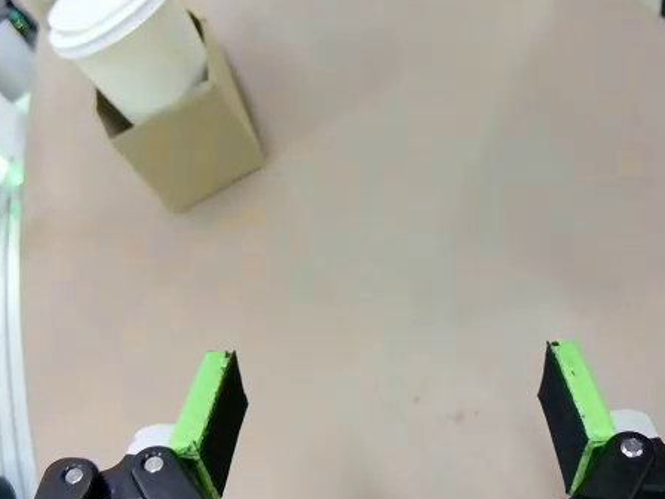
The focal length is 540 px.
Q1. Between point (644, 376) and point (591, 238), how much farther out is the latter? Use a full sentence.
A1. Taking point (644, 376) as the reference, point (591, 238) is farther away by 4.7 cm.

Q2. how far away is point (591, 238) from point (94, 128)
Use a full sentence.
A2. Point (591, 238) lies at a distance from point (94, 128) of about 46.5 cm.

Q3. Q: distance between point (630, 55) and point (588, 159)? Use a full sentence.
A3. From point (630, 55) to point (588, 159) it is 11.3 cm.

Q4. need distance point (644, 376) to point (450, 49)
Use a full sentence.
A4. Measured in 3D, the distance from point (644, 376) to point (450, 49) is 29.1 cm.

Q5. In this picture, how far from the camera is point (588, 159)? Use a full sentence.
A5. From the viewpoint of this photo, point (588, 159) is 32.9 cm away.

